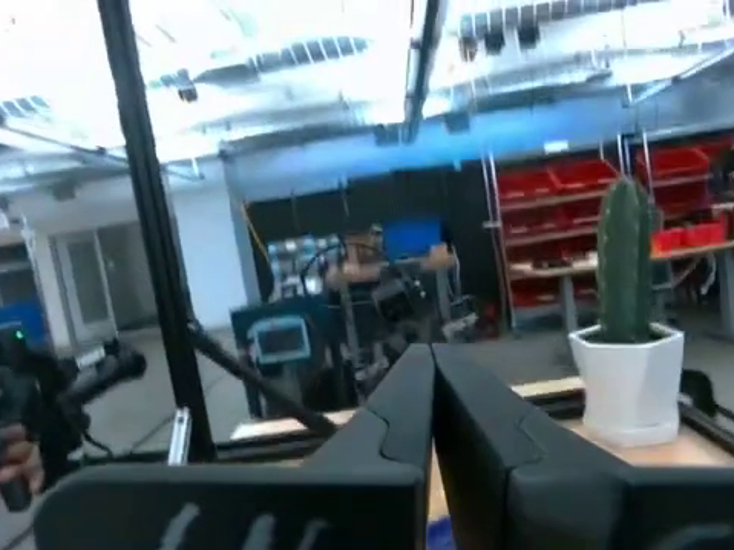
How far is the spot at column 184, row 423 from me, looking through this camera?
about 0.8 m
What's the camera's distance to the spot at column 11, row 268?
about 4.4 m
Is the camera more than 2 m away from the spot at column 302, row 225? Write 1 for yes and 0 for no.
1
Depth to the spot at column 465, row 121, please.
about 4.5 m
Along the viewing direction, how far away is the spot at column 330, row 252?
about 3.2 m
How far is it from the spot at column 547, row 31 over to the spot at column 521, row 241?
about 1.9 m
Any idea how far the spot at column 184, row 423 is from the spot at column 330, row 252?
about 2.5 m
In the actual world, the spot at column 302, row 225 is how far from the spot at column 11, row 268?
about 2.6 m
